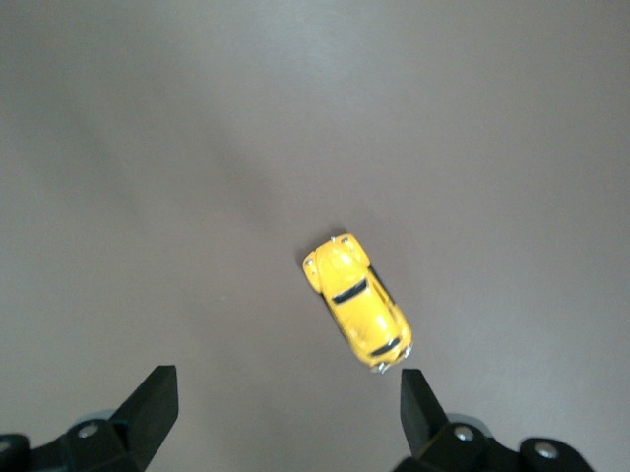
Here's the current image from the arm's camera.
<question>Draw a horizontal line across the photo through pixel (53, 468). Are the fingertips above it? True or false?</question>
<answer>True.</answer>
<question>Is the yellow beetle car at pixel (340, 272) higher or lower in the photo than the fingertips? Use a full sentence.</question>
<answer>The yellow beetle car at pixel (340, 272) is higher in the photo.</answer>
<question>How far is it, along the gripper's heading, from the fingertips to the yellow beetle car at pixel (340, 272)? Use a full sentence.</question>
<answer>To be level with the yellow beetle car at pixel (340, 272), the gripper must still advance 4.4 inches.</answer>
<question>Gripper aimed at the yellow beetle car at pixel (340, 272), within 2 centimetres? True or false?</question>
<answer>false</answer>
